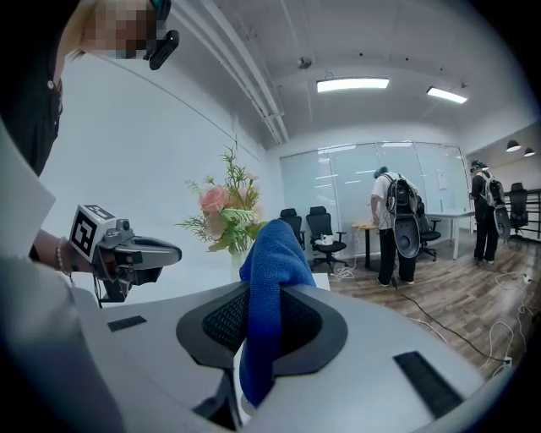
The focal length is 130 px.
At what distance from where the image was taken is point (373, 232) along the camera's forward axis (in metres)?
2.118

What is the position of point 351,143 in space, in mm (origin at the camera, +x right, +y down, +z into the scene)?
(1732, -1564, 2197)

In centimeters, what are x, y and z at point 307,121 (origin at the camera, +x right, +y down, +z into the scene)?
(86.7, -217.8, 242.8)

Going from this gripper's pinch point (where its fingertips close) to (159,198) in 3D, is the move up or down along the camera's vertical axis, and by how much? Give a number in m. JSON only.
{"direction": "up", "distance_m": 0.174}

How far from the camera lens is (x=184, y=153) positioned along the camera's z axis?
2.761 feet

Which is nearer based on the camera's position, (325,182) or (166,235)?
(166,235)

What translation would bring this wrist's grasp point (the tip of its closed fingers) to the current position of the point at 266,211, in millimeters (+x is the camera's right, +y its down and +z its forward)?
(-34, -157, 2207)

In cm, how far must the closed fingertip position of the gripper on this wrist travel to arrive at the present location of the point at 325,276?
47.1

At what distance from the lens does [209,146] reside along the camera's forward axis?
110.9 centimetres

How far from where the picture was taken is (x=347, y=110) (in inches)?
82.41

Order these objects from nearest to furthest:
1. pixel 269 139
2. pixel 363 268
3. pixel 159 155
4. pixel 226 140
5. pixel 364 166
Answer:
pixel 159 155
pixel 226 140
pixel 363 268
pixel 364 166
pixel 269 139

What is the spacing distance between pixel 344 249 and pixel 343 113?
300.4 centimetres

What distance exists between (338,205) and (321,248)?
993 millimetres

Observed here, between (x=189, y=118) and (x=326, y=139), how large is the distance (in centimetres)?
258.4

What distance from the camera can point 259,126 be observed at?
8.271ft

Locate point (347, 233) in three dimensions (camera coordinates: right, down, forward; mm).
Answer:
(1597, 333, 2369)

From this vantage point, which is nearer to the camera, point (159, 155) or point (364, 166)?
point (159, 155)

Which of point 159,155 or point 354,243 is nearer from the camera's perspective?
point 159,155

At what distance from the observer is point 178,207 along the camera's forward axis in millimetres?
792

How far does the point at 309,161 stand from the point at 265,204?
1.344 metres

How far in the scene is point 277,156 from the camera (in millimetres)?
2719

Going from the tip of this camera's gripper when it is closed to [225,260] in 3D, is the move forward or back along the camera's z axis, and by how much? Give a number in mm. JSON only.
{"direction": "forward", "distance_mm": 1087}

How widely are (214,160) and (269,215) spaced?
1451 millimetres

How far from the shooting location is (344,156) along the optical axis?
228.8 centimetres

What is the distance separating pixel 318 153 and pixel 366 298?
266.4 cm

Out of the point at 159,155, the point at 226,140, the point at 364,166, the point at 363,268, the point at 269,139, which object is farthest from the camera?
the point at 269,139

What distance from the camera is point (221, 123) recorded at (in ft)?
4.216
